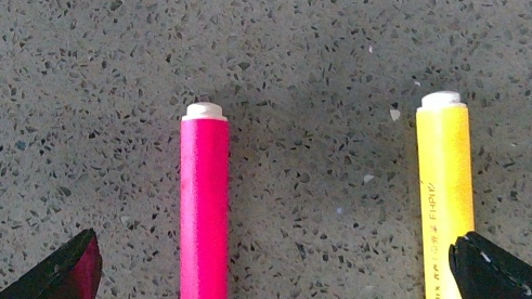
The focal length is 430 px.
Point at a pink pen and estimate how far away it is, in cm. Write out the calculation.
Position in the image: (205, 126)
Edges: (181, 252), (226, 252)
Span in pixels = 226 − 181 = 45 px
Actual span ≈ 1.5 cm
Distance from the camera = focal length × actual span ÷ span in pixels = 430 × 1.5 ÷ 45 = 14.3 cm
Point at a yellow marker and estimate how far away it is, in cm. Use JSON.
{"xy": [443, 115], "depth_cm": 13.0}
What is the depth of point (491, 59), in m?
0.139
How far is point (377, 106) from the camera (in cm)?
14.2
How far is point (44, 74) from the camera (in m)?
0.156
